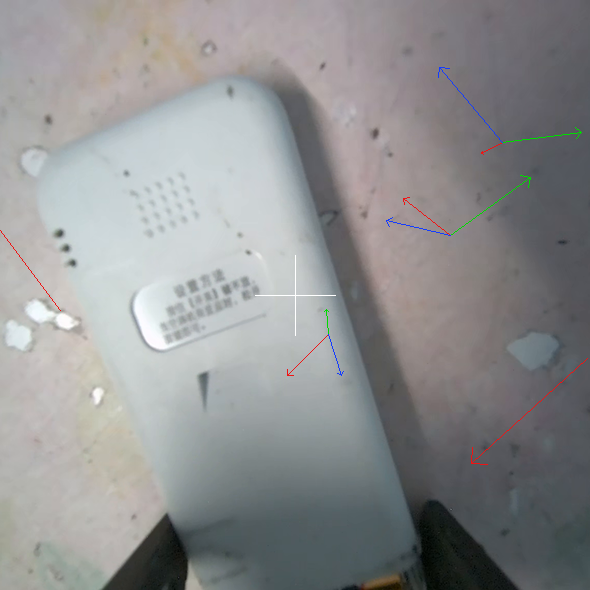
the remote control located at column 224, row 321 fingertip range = 5.8 cm
